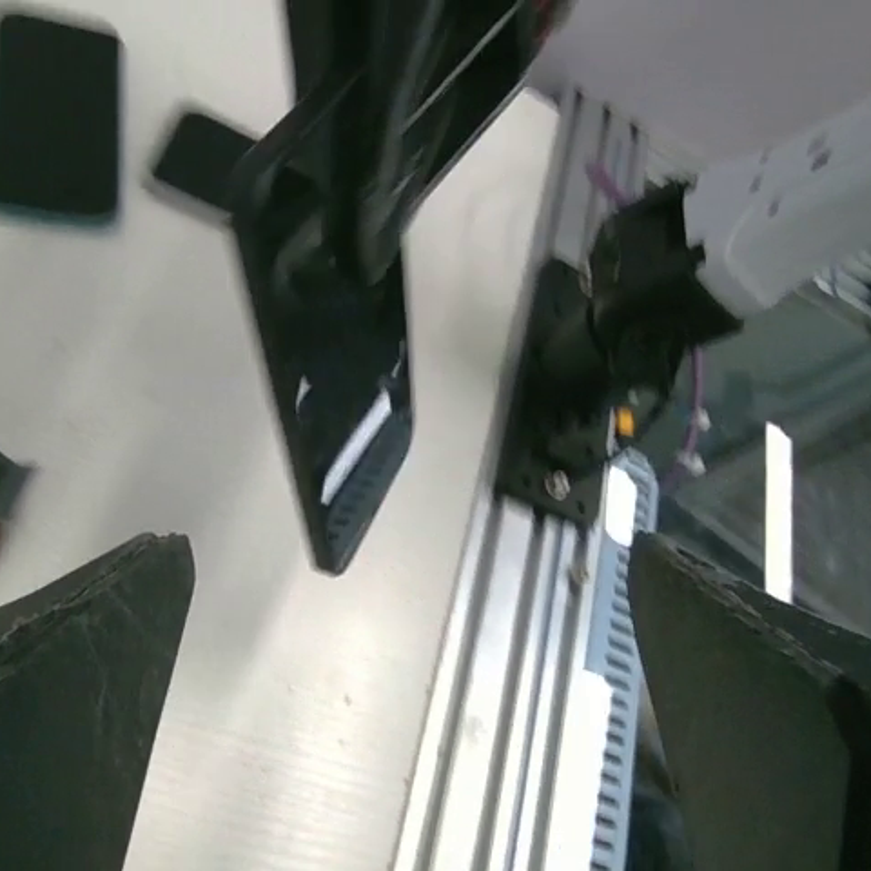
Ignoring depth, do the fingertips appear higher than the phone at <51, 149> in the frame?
No.
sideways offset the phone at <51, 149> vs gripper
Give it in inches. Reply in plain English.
The lateral shift required before the jaws line up with the phone at <51, 149> is 7.5 in left.
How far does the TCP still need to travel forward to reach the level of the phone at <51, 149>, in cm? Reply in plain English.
The forward offset of the phone at <51, 149> from the gripper's fingertips along the gripper's pointing direction is 30.1 cm.
